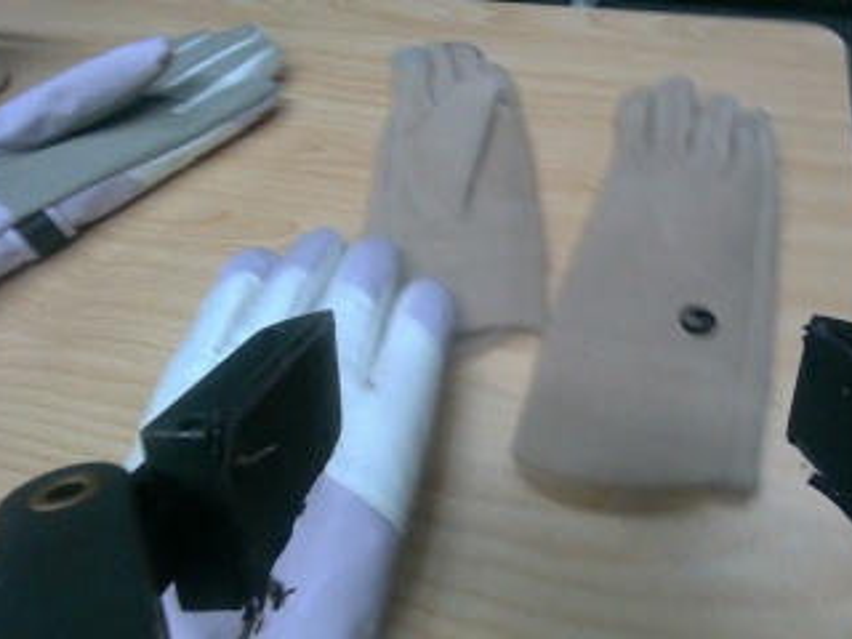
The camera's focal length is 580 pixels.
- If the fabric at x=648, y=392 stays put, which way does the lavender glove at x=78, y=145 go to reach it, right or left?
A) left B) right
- B
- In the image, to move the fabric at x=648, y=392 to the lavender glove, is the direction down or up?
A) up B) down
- A
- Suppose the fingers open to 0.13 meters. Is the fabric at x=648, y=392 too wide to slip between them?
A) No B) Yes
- A
